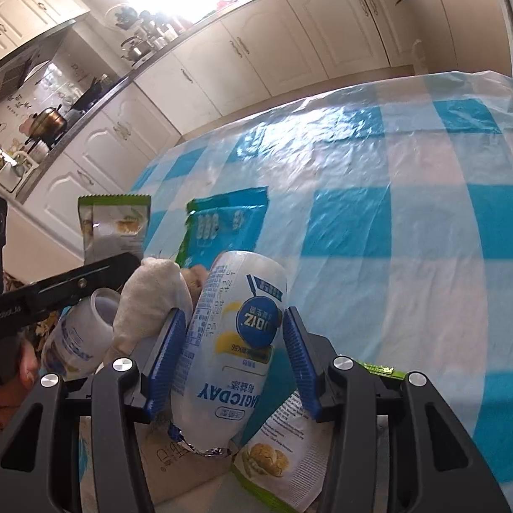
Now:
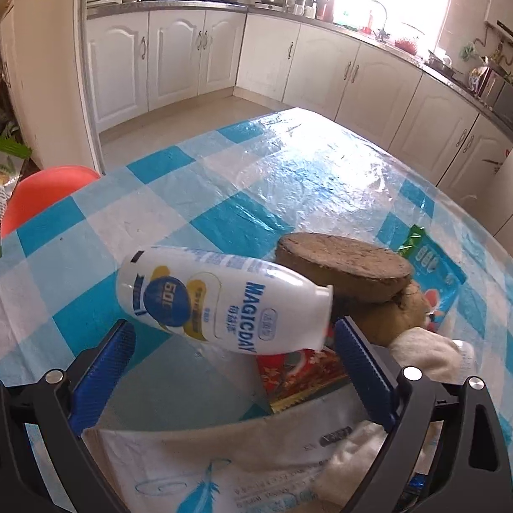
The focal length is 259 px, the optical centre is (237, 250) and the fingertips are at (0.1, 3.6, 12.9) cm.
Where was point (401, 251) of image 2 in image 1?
[182, 246]
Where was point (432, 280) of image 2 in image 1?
[219, 243]
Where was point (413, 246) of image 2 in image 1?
[189, 229]
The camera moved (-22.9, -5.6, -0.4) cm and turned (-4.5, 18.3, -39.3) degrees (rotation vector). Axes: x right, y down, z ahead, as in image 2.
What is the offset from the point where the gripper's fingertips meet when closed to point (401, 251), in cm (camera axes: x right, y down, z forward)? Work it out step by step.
In image 1: (182, 246)
Lens distortion: too large to triangulate
Depth ≈ 18.2 cm
Right of the camera ≈ 13.5 cm
Down from the camera ≈ 0.0 cm
From the fingertips = (right, down, depth) - fingertips = (13.5, 0.0, 18.2) - (0.1, 3.6, 12.9) = (13.4, -3.6, 5.3) cm
Between the fingers? no
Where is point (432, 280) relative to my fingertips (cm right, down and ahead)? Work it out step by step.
In image 1: (219, 243)
Lens distortion: too large to triangulate
Depth ≈ 16.8 cm
Right of the camera ≈ 16.1 cm
Down from the camera ≈ 2.5 cm
From the fingertips = (right, down, depth) - fingertips = (16.1, 2.5, 16.8) - (0.1, 3.6, 12.9) = (16.0, -1.1, 3.9) cm
Between the fingers? no
